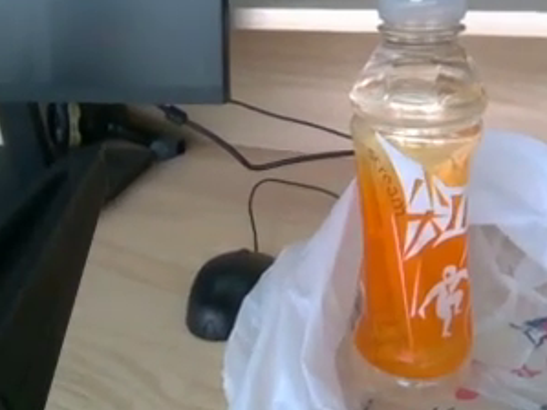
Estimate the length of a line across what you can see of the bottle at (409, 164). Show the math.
Real size ≈ 5.2 cm
Opposite edges: (356, 165), (468, 163)
Size in the image = √((468 − 356)² + (165 − 163)²) = 112 px
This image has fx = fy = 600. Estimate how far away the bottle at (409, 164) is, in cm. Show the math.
Depth = focal length × real size / size in the image = 600 × 5.2 / 112 = 27.9 cm
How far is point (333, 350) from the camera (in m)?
0.312
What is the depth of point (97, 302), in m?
0.444
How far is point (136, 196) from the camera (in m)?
0.605
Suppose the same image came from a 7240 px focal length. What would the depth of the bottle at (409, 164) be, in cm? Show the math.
Depth = focal length × real size / size in the image = 7240 × 5.2 / 112 = 336.1 cm
